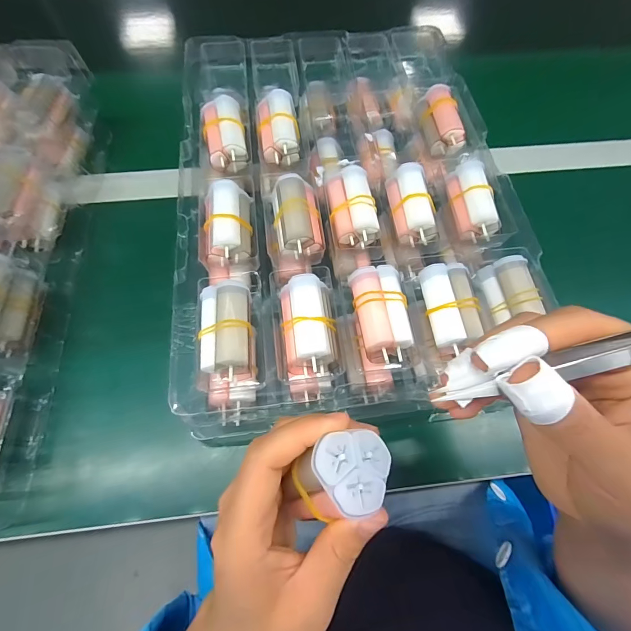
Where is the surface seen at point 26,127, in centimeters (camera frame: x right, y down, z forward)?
(-27.2, -17.7, 32.6)

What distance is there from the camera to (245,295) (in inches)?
9.64

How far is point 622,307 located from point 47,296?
110.6 cm

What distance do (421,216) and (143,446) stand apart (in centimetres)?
28.0

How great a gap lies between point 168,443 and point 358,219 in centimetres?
22.4

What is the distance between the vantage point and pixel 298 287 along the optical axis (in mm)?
247

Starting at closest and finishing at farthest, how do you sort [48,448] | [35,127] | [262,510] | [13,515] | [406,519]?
[262,510], [13,515], [48,448], [35,127], [406,519]

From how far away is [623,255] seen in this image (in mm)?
808

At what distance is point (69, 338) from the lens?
296 millimetres

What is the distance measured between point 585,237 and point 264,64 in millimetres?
885

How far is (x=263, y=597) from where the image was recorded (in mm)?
152

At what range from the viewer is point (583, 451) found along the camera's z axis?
5.01 inches

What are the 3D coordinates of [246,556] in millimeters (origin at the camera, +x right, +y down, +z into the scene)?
(-29, 101, 146)

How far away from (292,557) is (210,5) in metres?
1.97

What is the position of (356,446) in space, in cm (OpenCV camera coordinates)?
(1.9, 5.9, 15.7)

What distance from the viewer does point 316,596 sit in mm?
156

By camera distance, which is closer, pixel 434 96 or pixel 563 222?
pixel 434 96

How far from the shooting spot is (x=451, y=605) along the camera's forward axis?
0.22 metres

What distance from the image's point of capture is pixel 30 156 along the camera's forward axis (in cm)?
29.4

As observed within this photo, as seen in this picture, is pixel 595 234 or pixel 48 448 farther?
pixel 595 234

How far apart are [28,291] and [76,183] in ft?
0.43

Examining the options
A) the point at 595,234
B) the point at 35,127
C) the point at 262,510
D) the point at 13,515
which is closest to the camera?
the point at 262,510

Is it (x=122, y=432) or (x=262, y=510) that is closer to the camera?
(x=262, y=510)
